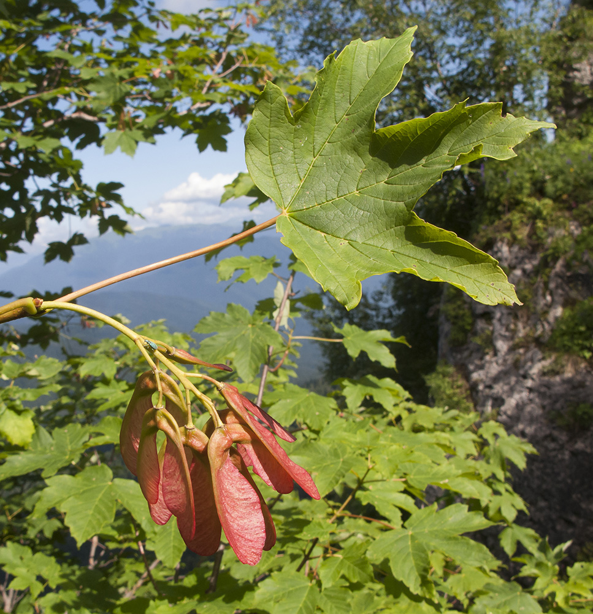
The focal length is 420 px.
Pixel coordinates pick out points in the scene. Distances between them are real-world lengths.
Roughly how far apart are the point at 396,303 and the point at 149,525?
10364 mm

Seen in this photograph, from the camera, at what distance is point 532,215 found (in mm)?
6930

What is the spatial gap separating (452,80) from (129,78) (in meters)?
8.64

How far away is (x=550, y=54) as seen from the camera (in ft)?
27.1

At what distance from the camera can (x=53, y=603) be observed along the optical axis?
1.63 metres

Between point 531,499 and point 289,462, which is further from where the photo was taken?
point 531,499

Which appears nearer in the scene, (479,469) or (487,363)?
(479,469)

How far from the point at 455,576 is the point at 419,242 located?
1758 mm

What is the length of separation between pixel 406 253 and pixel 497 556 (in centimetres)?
632

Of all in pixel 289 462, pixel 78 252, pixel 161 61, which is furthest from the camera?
pixel 78 252

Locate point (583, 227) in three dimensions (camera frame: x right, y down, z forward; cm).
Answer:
(426, -118, 630)

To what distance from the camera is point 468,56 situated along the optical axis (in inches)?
344

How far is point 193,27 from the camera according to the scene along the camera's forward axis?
2.89 meters

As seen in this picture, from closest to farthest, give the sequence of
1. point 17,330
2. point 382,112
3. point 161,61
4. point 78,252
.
1. point 161,61
2. point 17,330
3. point 78,252
4. point 382,112

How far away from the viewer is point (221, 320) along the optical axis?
163 cm

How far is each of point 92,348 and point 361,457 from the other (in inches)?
97.7

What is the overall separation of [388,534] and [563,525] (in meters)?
5.26

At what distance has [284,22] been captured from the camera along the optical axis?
36.2ft

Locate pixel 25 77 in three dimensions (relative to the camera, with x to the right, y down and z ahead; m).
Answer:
(-1.74, -1.47, 2.73)

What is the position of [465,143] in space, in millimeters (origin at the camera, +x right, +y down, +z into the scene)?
(192, -184, 481)

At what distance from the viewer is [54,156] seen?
244 centimetres

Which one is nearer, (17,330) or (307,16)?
(17,330)

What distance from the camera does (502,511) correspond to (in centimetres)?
208
